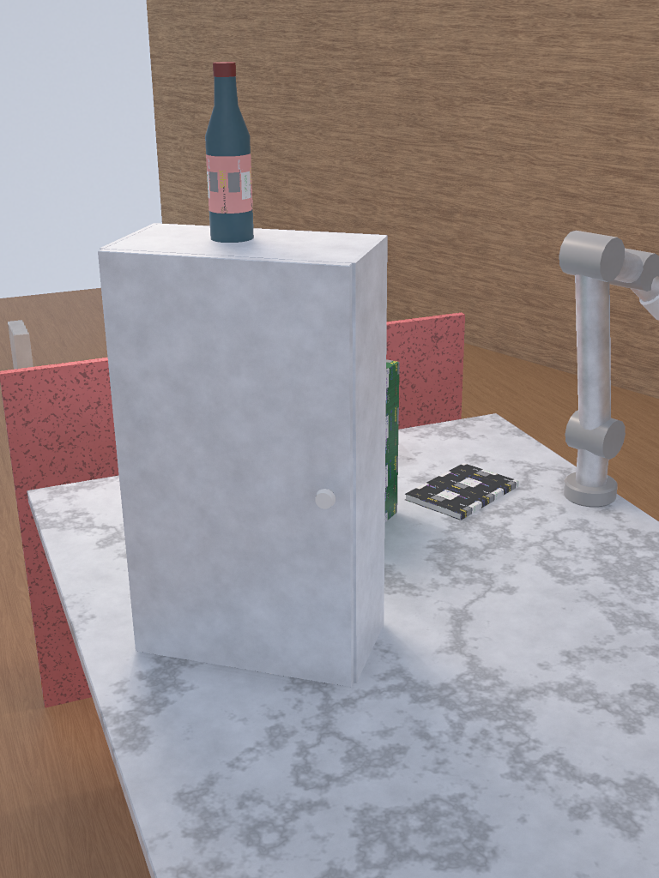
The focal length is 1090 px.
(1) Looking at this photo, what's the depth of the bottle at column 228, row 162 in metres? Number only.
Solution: 1.44
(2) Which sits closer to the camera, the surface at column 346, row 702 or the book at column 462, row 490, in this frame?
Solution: surface at column 346, row 702
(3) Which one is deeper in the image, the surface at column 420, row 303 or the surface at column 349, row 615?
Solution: surface at column 420, row 303
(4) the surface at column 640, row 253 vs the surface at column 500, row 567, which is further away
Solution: surface at column 640, row 253
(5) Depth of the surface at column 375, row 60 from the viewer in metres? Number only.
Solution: 5.26
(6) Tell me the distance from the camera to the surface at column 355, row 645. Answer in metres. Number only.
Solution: 1.58
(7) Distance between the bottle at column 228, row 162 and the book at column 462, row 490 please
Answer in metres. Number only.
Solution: 0.97
